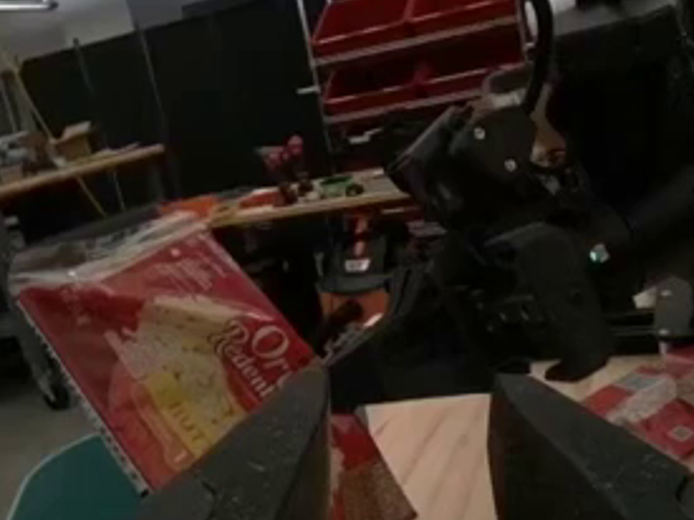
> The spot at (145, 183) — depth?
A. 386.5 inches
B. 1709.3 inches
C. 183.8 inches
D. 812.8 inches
C
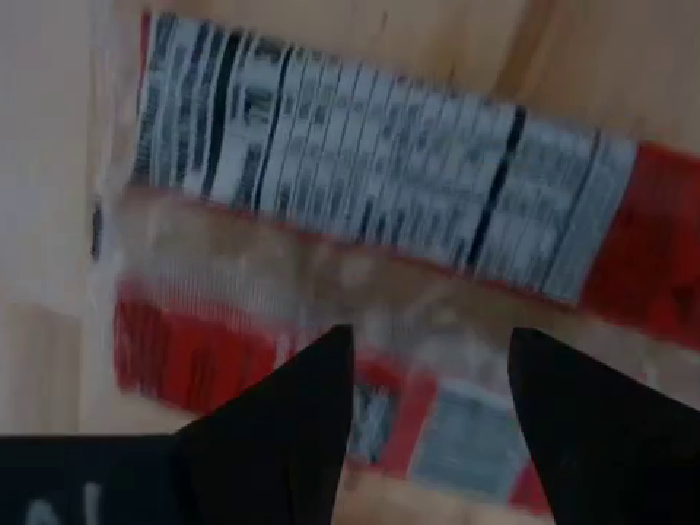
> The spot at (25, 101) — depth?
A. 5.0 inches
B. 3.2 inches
A
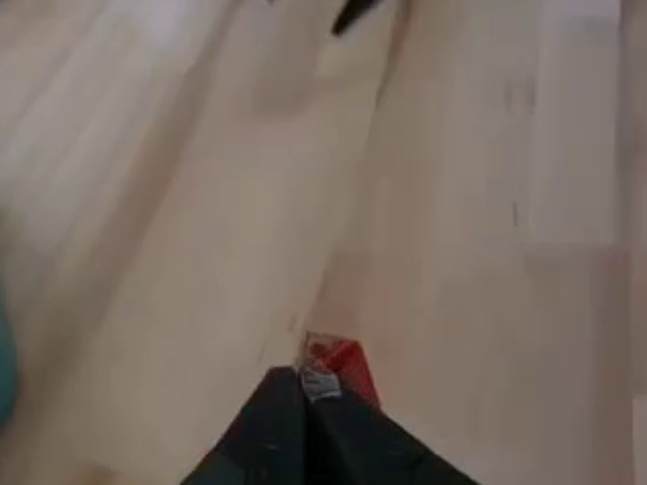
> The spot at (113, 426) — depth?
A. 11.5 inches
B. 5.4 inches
A
